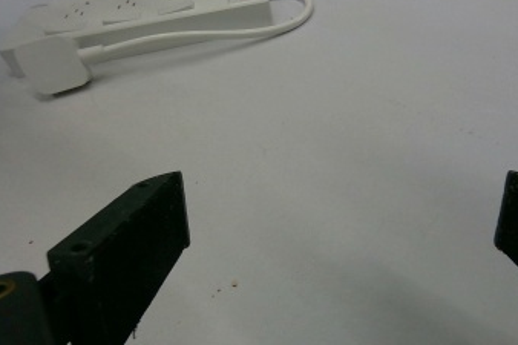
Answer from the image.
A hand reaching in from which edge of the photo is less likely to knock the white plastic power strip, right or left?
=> Right.
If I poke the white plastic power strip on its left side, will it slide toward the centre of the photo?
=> Yes.
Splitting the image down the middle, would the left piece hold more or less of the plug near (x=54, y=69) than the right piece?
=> More.
